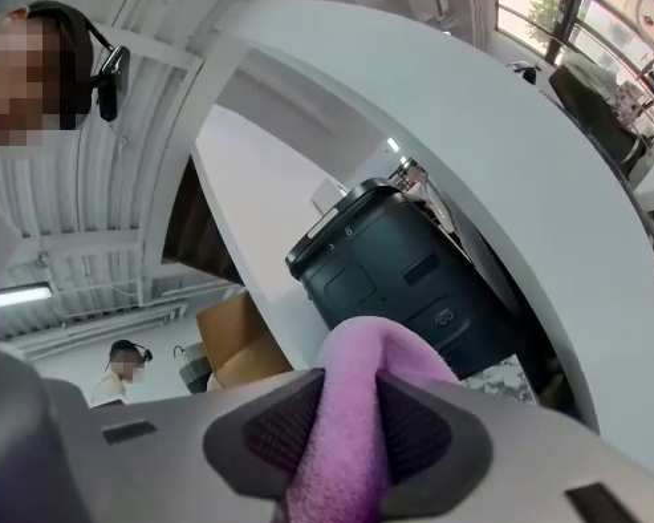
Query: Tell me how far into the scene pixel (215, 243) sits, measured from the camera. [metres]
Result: 2.217 m, roughly.
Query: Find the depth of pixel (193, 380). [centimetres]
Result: Looks like 137.5 cm.
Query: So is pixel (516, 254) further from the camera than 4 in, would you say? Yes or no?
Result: yes
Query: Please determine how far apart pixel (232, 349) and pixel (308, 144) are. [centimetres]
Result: My estimate is 435.7 cm.
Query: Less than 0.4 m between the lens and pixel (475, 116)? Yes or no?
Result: yes
